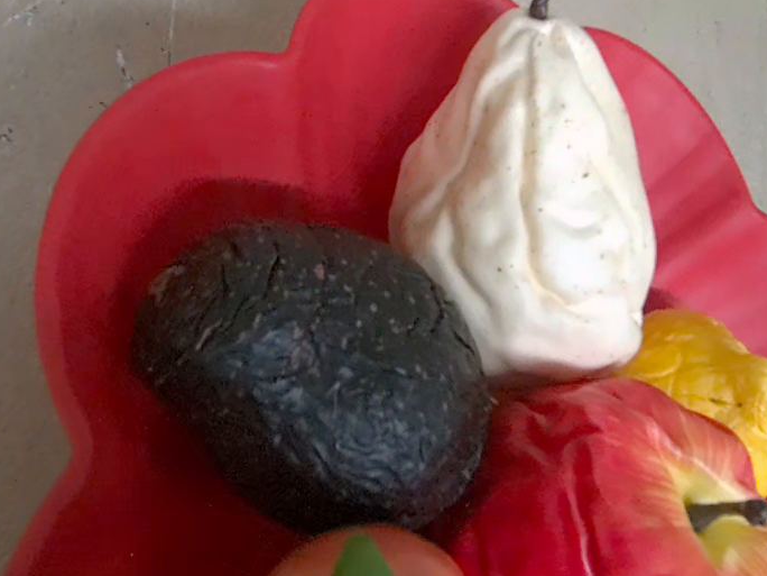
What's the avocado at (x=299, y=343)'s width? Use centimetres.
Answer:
6.8
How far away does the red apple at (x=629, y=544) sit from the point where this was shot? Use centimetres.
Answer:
14.3
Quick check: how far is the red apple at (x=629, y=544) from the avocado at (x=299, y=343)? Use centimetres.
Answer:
7.2
